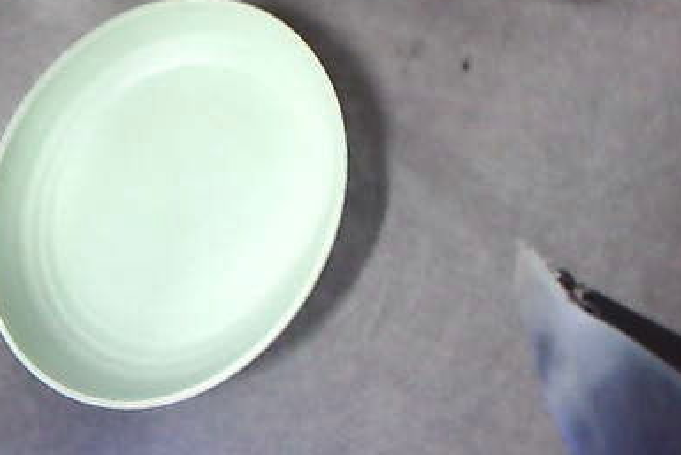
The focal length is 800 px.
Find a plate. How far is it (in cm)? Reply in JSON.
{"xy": [168, 183], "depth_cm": 39.3}
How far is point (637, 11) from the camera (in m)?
0.33
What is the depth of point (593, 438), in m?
0.11
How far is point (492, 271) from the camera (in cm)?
32.0
